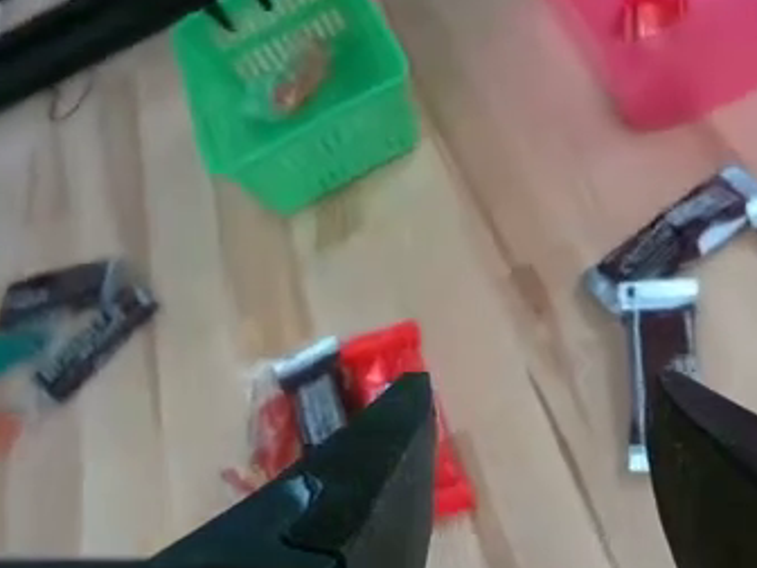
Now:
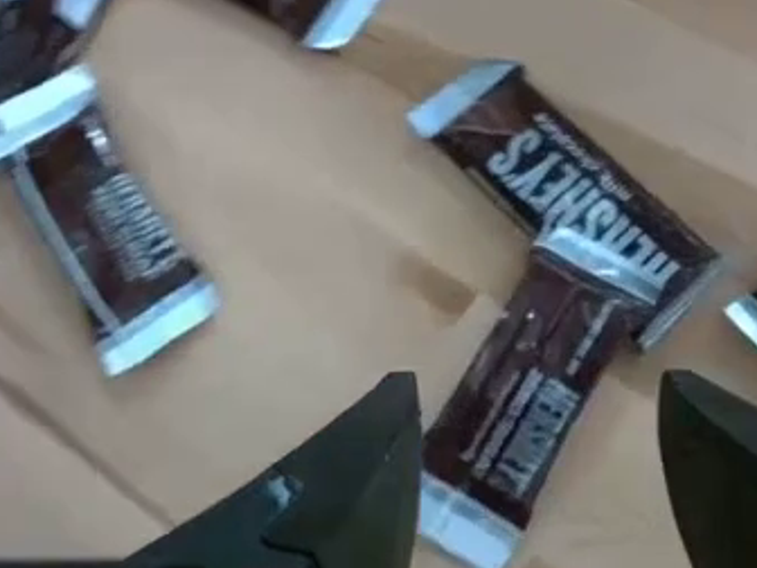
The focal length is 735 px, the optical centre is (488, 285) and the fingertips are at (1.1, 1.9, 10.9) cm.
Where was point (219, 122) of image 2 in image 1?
out of view
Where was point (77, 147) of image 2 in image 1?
[674, 327]
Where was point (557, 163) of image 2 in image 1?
out of view
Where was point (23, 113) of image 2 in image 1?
[650, 292]
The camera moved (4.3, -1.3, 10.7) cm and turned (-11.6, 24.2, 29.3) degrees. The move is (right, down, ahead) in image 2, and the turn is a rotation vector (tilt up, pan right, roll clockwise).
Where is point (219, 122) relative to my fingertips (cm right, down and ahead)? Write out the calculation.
Same point in image 1: out of view, so can't triangulate
Depth ≈ 19.6 cm
Right of the camera = (x - centre x) × depth / focal length = (219 - 488) × 19.6 / 735 = -7.2 cm
Down from the camera = (y - centre y) × depth / focal length = (122 - 285) × 19.6 / 735 = -4.3 cm
Offset = (right, down, depth) - fingertips = (-7.2, -4.3, 19.6) - (1.1, 1.9, 10.9) = (-8.3, -6.2, 8.7) cm
Between the fingers? no
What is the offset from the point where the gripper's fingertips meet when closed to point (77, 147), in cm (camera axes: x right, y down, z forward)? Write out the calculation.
Same point in image 1: (674, 327)
Lens distortion: small
Corrected for the turn = (674, 327) rotated by (11.6, -24.2, -29.3) degrees = (330, 164)
Shift in x = 330 - 77 = 253 px
Pixels from centre = 330 - 488 = -158 px
Depth = (focal length × move right - pixels from centre × move ahead) / shift = (735 × 4.3 - (-158) × 10.7) / 253 = (3160.5 - (-1690.6)) / 253 = 4851.1 / 253 = 19.2 cm
Right of the camera = (x - centre x) × depth / focal length = (77 - 488) × 19.2 / 735 = -10.7 cm
Down from the camera = (y - centre y) × depth / focal length = (147 - 285) × 19.2 / 735 = -3.6 cm
Offset = (right, down, depth) - fingertips = (-10.7, -3.6, 19.2) - (1.1, 1.9, 10.9) = (-11.8, -5.5, 8.3) cm
Between the fingers? no
